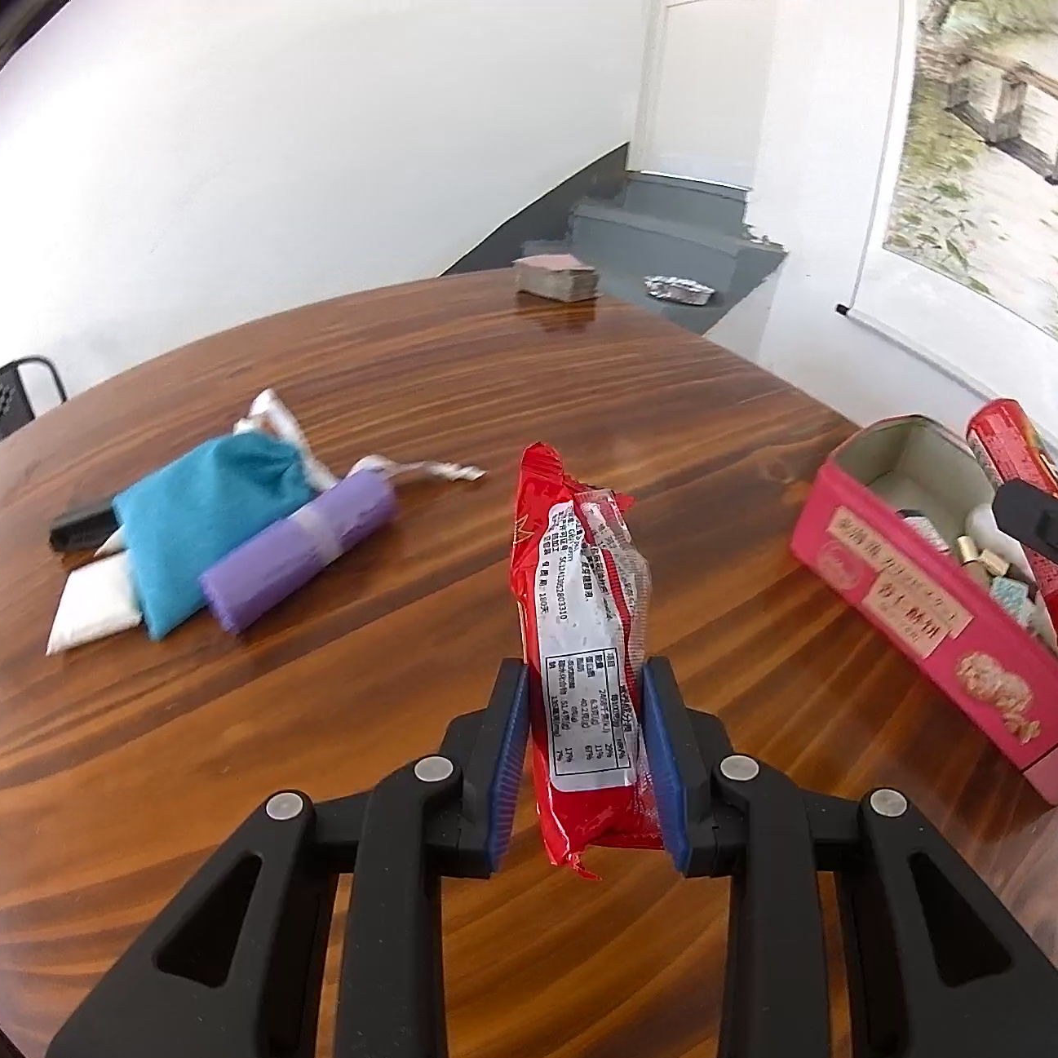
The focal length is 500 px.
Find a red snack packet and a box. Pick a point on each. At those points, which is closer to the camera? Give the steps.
Red snack packet: pixel (581, 583), depth ≈ 12.0 cm
Box: pixel (853, 539), depth ≈ 23.2 cm
Compare the depths: 12.0 < 23.2
Closer to the camera: red snack packet
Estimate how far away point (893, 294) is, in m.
0.974
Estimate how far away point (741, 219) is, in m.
1.349
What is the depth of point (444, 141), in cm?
131.1
